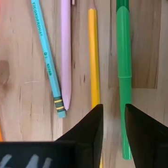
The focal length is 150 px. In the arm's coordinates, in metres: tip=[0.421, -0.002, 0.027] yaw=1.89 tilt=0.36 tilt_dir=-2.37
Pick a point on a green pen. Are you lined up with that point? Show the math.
Green pen: pixel (123, 60)
Going straight down, the gripper lands at: (118, 103)
Error right in the image ≈ 0.004 m
Error up in the image ≈ 0.039 m
Image right, in the arm's axes = (cos(yaw), sin(yaw)) = (cos(1.89), sin(1.89)) = (-0.314, 0.949)
Image up, in the arm's axes = (-sin(yaw), cos(yaw)) = (-0.949, -0.314)
Move = error right × image right + error up × image up = 0.004 × (-0.314, 0.949) + 0.039 × (-0.949, -0.314) = (-0.038, -0.008) m
Target = tip + move = (0.421, -0.002) + (-0.038, -0.008) = (0.383, -0.010) m
Distance to move = √((-0.038)² + (-0.008)²) = 0.039 m
Lined up (within 0.02 m)? 0.039 ≥ 0.02, so no
